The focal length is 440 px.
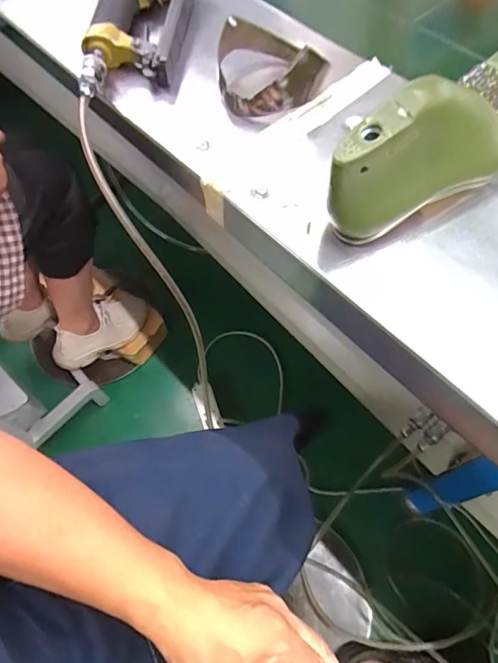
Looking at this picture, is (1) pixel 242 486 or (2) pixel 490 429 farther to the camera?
(1) pixel 242 486

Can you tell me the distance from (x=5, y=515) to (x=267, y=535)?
26.9cm

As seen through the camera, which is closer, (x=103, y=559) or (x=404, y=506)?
(x=103, y=559)

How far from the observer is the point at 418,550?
907 millimetres

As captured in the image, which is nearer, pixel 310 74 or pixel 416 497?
pixel 310 74

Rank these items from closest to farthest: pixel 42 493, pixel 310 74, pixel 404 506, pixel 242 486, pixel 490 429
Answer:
pixel 42 493
pixel 490 429
pixel 310 74
pixel 242 486
pixel 404 506

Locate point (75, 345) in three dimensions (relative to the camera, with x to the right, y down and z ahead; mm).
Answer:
(-385, 32, 977)

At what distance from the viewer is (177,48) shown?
1.502 ft

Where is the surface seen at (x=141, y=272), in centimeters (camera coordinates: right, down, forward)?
(-29.3, -16.2, 120.7)

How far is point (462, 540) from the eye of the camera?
2.798 feet

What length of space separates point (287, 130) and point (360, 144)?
0.508ft

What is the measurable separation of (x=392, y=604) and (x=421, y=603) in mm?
58

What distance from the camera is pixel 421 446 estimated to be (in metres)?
0.628

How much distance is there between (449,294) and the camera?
0.354m

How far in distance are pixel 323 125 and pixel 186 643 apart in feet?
1.515

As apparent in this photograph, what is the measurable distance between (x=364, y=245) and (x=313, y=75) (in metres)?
0.177

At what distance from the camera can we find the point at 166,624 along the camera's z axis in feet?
1.054

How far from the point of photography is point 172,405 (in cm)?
105.7

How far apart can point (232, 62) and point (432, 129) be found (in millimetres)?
264

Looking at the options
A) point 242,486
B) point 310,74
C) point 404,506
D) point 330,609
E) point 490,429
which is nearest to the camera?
point 490,429

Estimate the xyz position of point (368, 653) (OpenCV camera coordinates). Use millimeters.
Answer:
(211, 566, 775)

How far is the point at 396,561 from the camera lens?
3.042 feet

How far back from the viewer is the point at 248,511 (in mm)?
460
